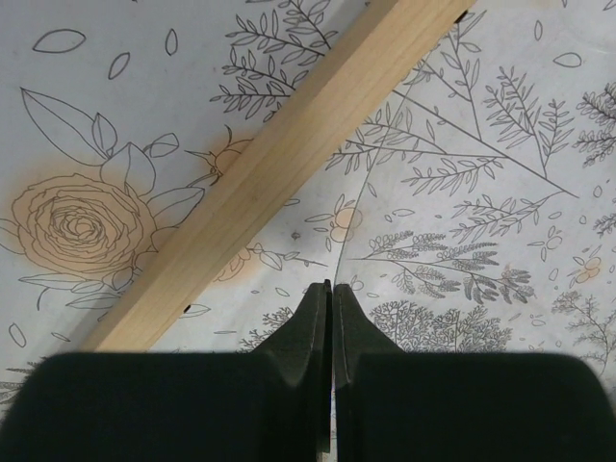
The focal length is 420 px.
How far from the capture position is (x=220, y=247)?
139mm

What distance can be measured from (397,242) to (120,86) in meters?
0.110

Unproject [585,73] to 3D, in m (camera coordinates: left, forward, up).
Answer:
(-0.097, 0.137, 0.055)

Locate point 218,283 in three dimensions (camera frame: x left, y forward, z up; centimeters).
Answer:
(3.4, 16.3, -2.0)

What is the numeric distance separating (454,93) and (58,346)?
0.574 ft

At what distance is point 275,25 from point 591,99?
0.117m

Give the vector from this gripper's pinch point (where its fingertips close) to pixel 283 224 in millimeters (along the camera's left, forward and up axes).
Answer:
(18, 3, 23)

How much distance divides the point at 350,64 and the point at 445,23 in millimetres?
29

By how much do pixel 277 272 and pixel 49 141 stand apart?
3.39 inches

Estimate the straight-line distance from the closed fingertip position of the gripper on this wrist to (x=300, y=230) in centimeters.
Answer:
2.4

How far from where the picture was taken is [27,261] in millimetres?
142

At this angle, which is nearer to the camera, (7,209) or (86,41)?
(86,41)

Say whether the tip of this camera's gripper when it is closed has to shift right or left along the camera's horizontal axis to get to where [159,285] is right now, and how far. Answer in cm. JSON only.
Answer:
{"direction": "left", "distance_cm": 5.9}

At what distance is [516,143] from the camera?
0.490ft

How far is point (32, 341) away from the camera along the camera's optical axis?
0.164 meters

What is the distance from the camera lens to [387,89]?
0.119 meters

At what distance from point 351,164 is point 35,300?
0.400 ft

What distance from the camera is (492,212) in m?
0.168

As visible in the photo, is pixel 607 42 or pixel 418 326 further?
pixel 418 326

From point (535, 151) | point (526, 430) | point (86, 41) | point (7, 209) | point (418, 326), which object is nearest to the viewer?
point (526, 430)

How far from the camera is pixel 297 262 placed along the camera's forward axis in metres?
0.165

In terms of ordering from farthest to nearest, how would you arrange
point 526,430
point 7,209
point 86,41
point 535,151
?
point 535,151, point 7,209, point 86,41, point 526,430

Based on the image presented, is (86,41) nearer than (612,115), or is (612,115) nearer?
(86,41)

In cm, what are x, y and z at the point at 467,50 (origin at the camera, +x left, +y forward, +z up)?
(-5.0, 12.5, 5.6)

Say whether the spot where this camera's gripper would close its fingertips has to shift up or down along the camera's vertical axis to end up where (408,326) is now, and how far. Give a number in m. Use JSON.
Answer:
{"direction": "down", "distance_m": 0.027}

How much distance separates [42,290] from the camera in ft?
0.494

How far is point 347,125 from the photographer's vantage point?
0.123m
